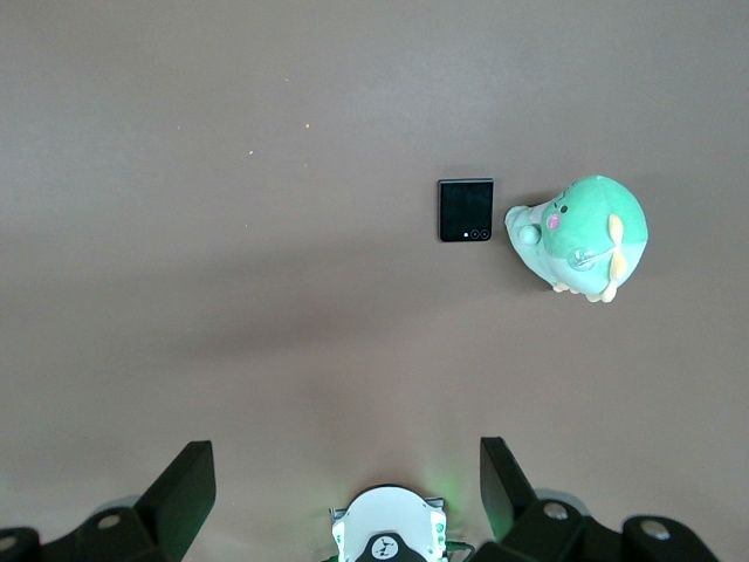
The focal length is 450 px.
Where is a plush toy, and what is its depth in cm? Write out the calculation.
Location: (581, 240)
Edges: (562, 193), (609, 301)
Span in pixels = sqrt((609 - 562)^2 + (301 - 193)^2) = 118 px
True span ≈ 12.5 cm
Distance = focal length * true span / span in pixels = 450 * 12.5 / 118 = 47.7 cm
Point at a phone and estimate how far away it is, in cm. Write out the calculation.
Location: (466, 199)
Edges: (466, 179), (466, 240)
Span in pixels = 240 - 179 = 61 px
True span ≈ 8.1 cm
Distance = focal length * true span / span in pixels = 450 * 8.1 / 61 = 59.8 cm
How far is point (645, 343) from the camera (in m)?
0.663
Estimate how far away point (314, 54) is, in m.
0.564
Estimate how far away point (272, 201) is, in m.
0.612
